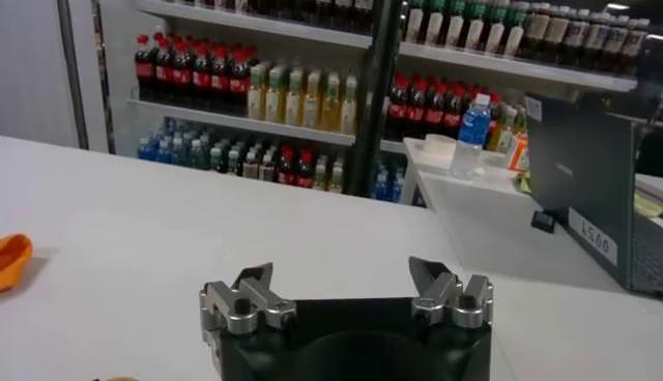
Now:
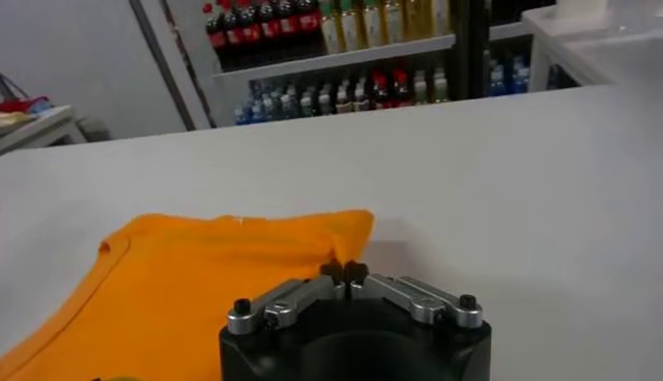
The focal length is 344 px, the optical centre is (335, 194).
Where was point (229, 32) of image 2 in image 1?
[158, 67]
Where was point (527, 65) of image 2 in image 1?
[403, 177]
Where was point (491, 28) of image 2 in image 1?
[382, 140]
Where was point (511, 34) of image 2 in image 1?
[393, 149]
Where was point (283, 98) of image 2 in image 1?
[194, 142]
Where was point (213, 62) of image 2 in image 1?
[132, 88]
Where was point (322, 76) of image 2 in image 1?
[238, 133]
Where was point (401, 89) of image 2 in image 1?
[304, 166]
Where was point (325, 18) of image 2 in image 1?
[253, 87]
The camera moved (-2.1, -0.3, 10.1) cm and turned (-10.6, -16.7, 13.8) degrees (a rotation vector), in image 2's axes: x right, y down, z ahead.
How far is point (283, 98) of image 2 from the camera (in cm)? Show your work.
In image 1: (194, 142)
Lens distortion: small
Corrected for the turn = (194, 142) rotated by (10.6, 16.7, -13.8) degrees = (282, 104)
Parallax in y = 104 - 98 = 6 px, too small to triangulate
Estimated depth ≈ 134.0 cm
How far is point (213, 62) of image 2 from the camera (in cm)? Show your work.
In image 1: (132, 88)
Lens distortion: small
Corrected for the turn = (132, 88) rotated by (10.6, 16.7, -13.8) degrees = (217, 71)
Parallax in y = 71 - 62 = 9 px, too small to triangulate
Estimated depth ≈ 131.9 cm
